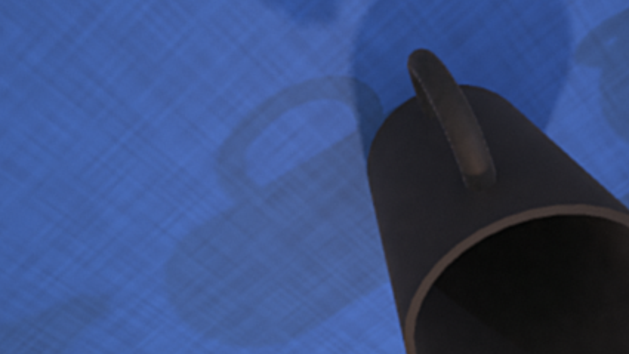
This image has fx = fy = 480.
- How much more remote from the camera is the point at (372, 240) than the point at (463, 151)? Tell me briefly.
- Close to 5.2 in.
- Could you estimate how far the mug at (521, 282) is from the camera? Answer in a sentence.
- Its depth is about 8.6 in.
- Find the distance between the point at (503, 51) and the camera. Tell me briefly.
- Approximately 8.7 in.
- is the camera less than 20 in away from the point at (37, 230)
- yes
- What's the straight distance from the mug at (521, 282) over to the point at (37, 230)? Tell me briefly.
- ~9.6 in
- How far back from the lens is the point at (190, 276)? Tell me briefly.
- Around 11.1 in.
